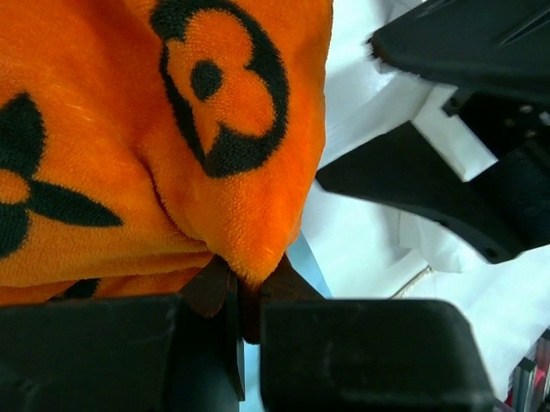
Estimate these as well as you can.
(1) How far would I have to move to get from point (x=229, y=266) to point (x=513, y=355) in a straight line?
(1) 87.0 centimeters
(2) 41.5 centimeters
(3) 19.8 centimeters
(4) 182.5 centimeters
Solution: 1
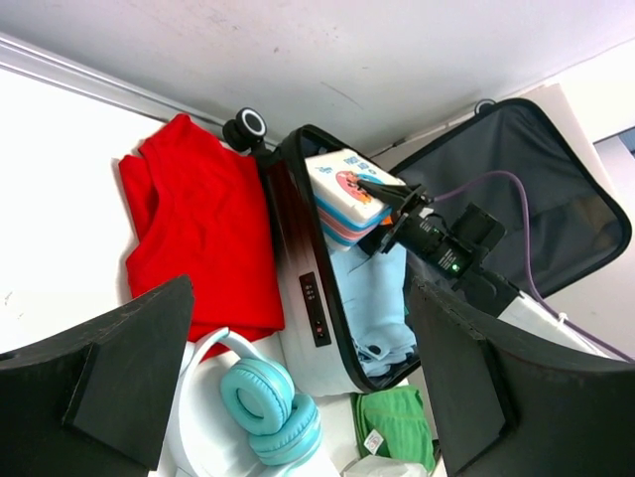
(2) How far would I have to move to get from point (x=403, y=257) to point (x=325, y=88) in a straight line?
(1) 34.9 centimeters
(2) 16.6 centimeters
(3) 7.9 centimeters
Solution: 1
